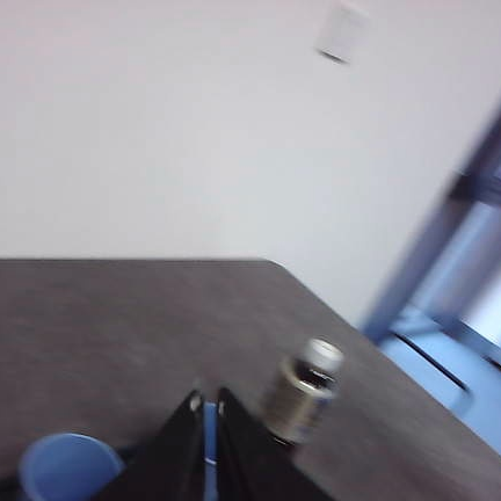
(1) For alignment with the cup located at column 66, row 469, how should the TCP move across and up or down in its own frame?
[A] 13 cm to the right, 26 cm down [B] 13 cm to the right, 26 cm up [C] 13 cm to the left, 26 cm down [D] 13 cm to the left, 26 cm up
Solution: C
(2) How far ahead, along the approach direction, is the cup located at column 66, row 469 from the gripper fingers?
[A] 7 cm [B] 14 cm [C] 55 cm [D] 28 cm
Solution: D
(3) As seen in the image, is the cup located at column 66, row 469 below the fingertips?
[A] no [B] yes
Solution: B
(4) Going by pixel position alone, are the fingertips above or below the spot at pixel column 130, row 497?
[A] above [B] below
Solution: A
